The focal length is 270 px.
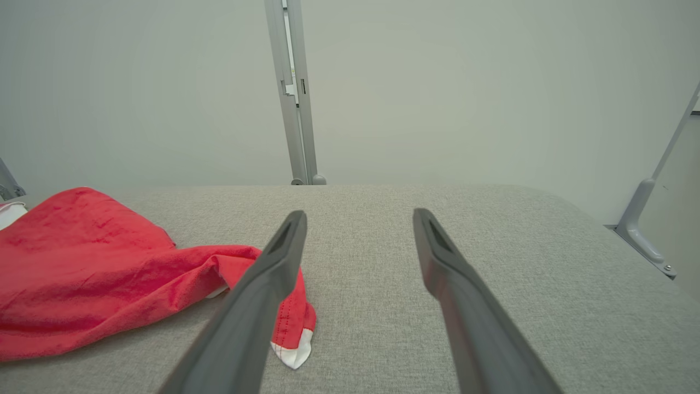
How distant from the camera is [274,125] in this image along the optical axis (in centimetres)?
71.2

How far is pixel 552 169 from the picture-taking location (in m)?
0.731

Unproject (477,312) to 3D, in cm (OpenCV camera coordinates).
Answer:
(3.1, 2.8, 6.6)

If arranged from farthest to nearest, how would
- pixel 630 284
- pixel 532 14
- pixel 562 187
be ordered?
pixel 562 187 > pixel 532 14 > pixel 630 284

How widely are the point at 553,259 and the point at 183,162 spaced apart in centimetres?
87.5

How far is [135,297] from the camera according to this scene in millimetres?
221

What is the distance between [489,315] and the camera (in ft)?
0.211

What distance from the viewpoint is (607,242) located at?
317 mm

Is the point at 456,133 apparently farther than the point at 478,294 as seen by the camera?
Yes

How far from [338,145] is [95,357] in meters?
0.626

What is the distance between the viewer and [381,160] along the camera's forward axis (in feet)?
2.473

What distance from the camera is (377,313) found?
0.230 m

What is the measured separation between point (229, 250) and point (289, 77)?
0.544 meters

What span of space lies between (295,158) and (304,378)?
0.628 meters

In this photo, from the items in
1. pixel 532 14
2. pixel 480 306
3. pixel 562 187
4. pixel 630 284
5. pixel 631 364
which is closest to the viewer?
pixel 480 306

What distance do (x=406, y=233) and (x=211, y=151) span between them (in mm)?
654

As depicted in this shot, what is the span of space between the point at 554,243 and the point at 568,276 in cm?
5.6

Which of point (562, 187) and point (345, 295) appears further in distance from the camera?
point (562, 187)

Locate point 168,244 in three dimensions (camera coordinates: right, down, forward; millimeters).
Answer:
(-190, 50, 279)

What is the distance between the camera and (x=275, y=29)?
606 mm

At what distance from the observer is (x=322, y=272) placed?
272mm

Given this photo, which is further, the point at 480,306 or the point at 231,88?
the point at 231,88

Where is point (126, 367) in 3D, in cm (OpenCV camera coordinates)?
(-16.9, 12.9, 19.6)
